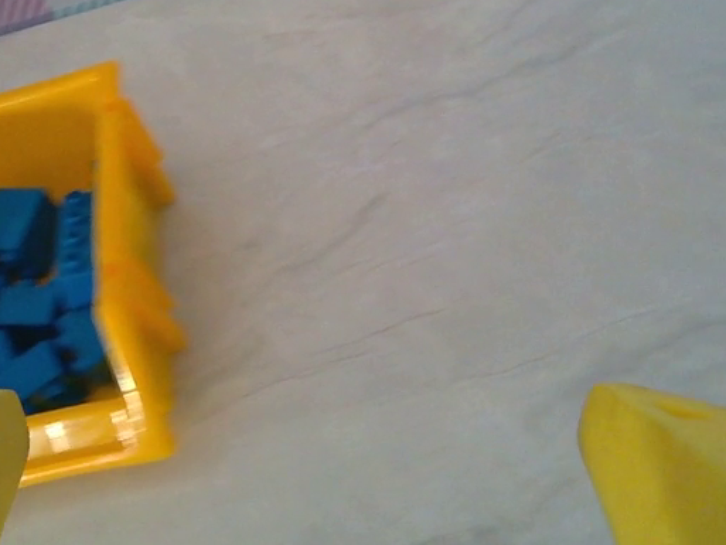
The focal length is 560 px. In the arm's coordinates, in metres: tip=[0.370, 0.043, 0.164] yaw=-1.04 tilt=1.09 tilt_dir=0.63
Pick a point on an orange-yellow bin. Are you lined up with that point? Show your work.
Orange-yellow bin: at (61, 135)
Spot straight below the gripper: (374, 521)
Gap right in the picture ≈ -0.145 m
Gap up in the picture ≈ 0.178 m
Picture right, in the arm's axes = (cos(yaw), sin(yaw)) = (cos(-1.04), sin(-1.04)) = (0.506, -0.862)
Picture up, in the arm's axes = (-sin(yaw), cos(yaw)) = (0.862, 0.506)
Move = gap right × picture right + gap up × picture up = -0.145 × (0.506, -0.862) + 0.178 × (0.862, 0.506) = (0.080, 0.215) m
Goal = tip + move = (0.370, 0.043) + (0.080, 0.215) = (0.450, 0.258) m
Length of the move = √(0.080² + 0.215²) = 0.229 m
Lined up (within 0.02 m)? 0.229 ≥ 0.02, so no
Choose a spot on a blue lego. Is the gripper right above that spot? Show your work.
Blue lego: at (13, 237)
Spot straight below the gripper: (374, 521)
Gap right in the picture ≈ -0.168 m
Gap up in the picture ≈ 0.126 m
Picture right, in the arm's axes = (cos(yaw), sin(yaw)) = (cos(-1.04), sin(-1.04)) = (0.506, -0.862)
Picture up, in the arm's axes = (-sin(yaw), cos(yaw)) = (0.862, 0.506)
Move = gap right × picture right + gap up × picture up = -0.168 × (0.506, -0.862) + 0.126 × (0.862, 0.506) = (0.024, 0.209) m
Goal = tip + move = (0.370, 0.043) + (0.024, 0.209) = (0.394, 0.252) m
Length of the move = √(0.024² + 0.209²) = 0.210 m
Lined up (within 0.02 m)? 0.210 ≥ 0.02, so no
